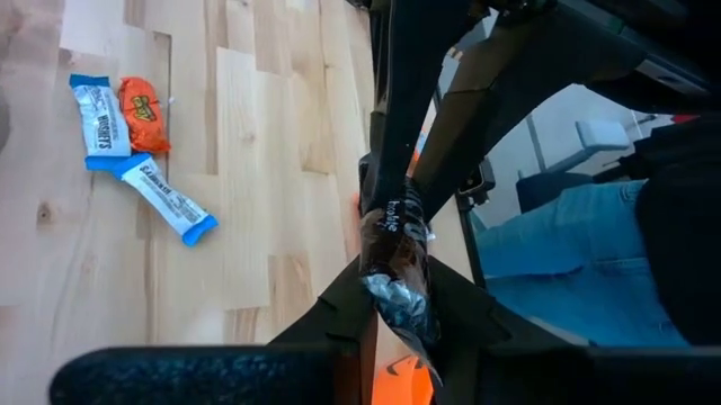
Q: Teleop here, how wide is the orange wrapper at (139, 99) so I can set the jaws?
A: 0.028 m
